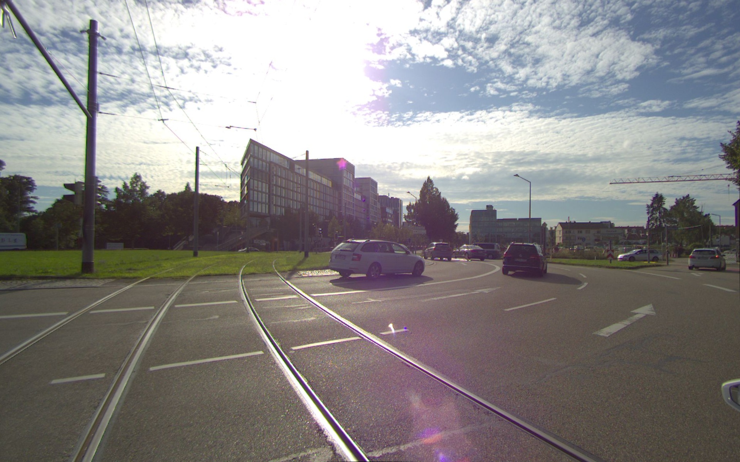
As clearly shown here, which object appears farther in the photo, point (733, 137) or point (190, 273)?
point (733, 137)

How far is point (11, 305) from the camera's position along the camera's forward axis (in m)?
7.58

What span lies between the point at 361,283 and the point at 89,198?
10011 mm

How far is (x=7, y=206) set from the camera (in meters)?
75.5

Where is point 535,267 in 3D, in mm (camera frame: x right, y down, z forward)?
(7187, 1437, 16718)

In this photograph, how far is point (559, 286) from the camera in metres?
12.2

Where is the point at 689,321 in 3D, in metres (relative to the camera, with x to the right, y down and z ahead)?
(6.07, 1.61, 7.28)

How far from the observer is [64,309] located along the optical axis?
728 cm

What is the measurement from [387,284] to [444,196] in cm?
6609

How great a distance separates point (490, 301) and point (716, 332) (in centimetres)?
395

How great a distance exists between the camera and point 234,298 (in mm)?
8864

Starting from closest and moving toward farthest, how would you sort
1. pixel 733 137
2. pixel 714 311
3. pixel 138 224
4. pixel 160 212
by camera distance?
pixel 714 311 < pixel 733 137 < pixel 138 224 < pixel 160 212

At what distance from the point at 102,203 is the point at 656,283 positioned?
74.0m

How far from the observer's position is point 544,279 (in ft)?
47.1

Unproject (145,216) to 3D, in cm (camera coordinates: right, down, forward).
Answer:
(-3924, -294, 6541)

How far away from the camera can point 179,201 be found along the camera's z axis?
2694 inches

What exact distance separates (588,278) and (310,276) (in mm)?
11182

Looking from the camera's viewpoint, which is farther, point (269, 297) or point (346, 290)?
point (346, 290)

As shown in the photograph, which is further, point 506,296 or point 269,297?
point 506,296

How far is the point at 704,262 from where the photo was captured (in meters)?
27.0

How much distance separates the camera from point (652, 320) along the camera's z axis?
7.18 meters

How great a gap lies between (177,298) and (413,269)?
9506 millimetres

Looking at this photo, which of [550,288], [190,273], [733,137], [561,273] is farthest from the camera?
[733,137]
